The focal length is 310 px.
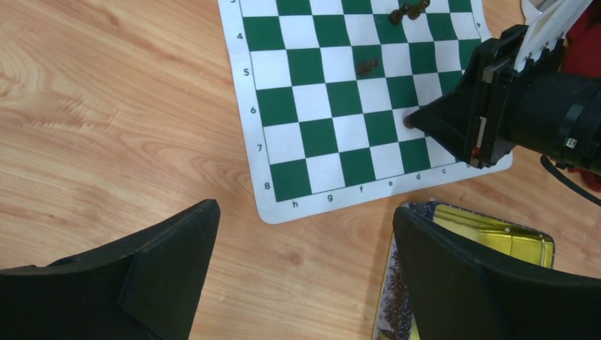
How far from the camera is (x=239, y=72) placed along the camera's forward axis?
29.3 centimetres

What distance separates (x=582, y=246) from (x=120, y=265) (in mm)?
564

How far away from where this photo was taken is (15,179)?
0.236 m

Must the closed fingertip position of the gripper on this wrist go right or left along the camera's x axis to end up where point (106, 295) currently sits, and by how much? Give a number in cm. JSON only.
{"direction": "left", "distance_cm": 4.4}

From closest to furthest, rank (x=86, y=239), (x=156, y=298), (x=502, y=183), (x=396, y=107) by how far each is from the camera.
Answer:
1. (x=156, y=298)
2. (x=86, y=239)
3. (x=396, y=107)
4. (x=502, y=183)

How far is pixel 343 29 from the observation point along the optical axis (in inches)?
13.00

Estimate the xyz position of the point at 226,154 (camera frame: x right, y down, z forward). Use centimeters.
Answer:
(-7.4, -1.8, 28.6)

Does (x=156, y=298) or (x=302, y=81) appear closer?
(x=156, y=298)

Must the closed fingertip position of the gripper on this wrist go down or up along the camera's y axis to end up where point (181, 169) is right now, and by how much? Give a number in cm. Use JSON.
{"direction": "up", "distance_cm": 2.2}

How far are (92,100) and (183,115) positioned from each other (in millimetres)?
73

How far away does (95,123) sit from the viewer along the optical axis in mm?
255

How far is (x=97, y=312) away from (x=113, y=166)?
22.8 centimetres

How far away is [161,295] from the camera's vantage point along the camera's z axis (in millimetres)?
94

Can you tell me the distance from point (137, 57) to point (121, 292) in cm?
25.7

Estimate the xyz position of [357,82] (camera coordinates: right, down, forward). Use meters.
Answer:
(0.056, -0.098, 0.331)

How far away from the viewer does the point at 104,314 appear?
68 mm

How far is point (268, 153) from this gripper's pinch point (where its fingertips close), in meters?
0.157

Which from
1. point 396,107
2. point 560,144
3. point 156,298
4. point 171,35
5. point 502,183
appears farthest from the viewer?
point 502,183

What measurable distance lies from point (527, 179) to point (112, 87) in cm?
48.8

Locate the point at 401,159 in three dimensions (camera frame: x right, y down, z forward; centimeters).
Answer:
(10.7, -1.6, 34.2)

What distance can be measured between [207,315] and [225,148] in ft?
0.498

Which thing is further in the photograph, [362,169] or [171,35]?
[362,169]

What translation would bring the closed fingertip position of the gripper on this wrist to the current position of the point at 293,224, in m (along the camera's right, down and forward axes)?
(-0.011, 0.031, 0.152)

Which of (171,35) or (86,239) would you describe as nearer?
(86,239)

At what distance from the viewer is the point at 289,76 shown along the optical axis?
0.308 m

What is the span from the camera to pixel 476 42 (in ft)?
1.259

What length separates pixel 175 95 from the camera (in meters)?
0.276
